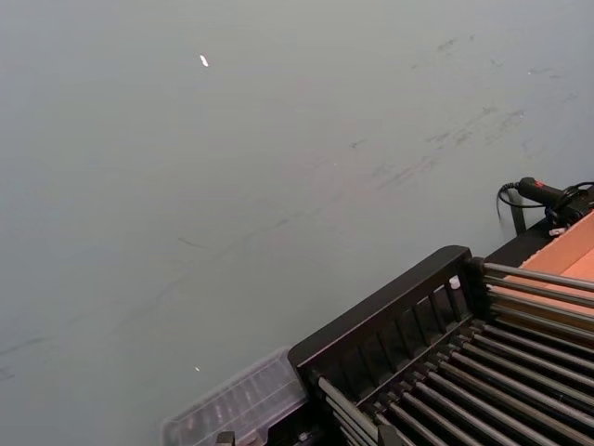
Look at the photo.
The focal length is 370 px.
30 cm: is the spot at pixel (300, 49) farther than that from the camera? Answer yes or no.

Yes

Kindly provide the distance between the spot at pixel (300, 49) and the spot at pixel (180, 228). Reply in plain English.

Measured point to point, the spot at pixel (300, 49) and the spot at pixel (180, 228) are 22.5 cm apart.

Report the point-to-point distance between the spot at pixel (256, 277) and the spot at pixel (535, 171). Reply in plain English.

Going straight from the spot at pixel (256, 277) to the spot at pixel (535, 171) covers 48.7 cm.

Taking depth into account, what's the distance between the spot at pixel (238, 100) and the spot at pixel (136, 72)? Reply in plain English.

Taking depth into account, the spot at pixel (238, 100) and the spot at pixel (136, 72) are 9.5 cm apart.

Estimate the camera's range to the spot at pixel (535, 171). Reply in plain English.

The spot at pixel (535, 171) lies at roughly 59.7 cm from the camera.

Compute the depth of the spot at pixel (136, 72) in camera coordinates. Reply in plain English.

Measured from the camera, the spot at pixel (136, 72) is 33.3 cm away.

How far off is the spot at pixel (180, 228) from whoever took this picture? Reply in plain English.

In camera coordinates, the spot at pixel (180, 228) has a depth of 40.0 cm.

Could you check which is nearer to the camera, the spot at pixel (256, 277) or the spot at pixel (238, 100)? Reply in plain English.

Between the spot at pixel (256, 277) and the spot at pixel (238, 100), the one that comes first in depth is the spot at pixel (238, 100).

